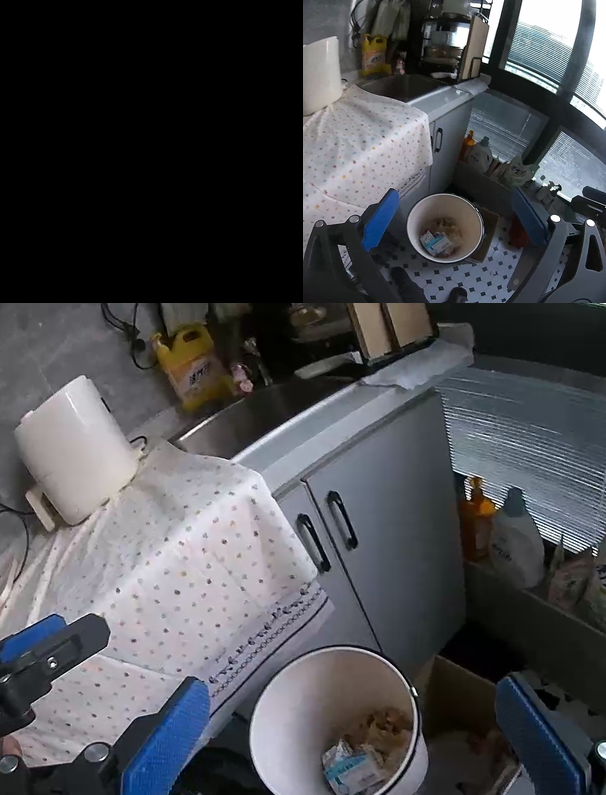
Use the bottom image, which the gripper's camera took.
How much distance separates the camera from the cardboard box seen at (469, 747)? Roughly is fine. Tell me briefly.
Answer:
The distance between the lens and the cardboard box seen at (469, 747) is 30 in.
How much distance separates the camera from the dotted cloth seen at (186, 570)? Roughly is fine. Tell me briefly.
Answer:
The distance between the lens and the dotted cloth seen at (186, 570) is 17 in.
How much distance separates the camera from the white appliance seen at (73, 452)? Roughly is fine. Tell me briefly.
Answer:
The distance between the lens and the white appliance seen at (73, 452) is 23 in.
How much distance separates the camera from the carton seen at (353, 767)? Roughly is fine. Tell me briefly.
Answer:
The distance between the lens and the carton seen at (353, 767) is 21 in.
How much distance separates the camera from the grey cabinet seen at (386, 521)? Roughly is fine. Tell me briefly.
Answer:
The distance between the lens and the grey cabinet seen at (386, 521) is 26 in.
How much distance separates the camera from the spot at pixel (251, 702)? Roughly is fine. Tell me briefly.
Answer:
The distance between the lens and the spot at pixel (251, 702) is 24 in.
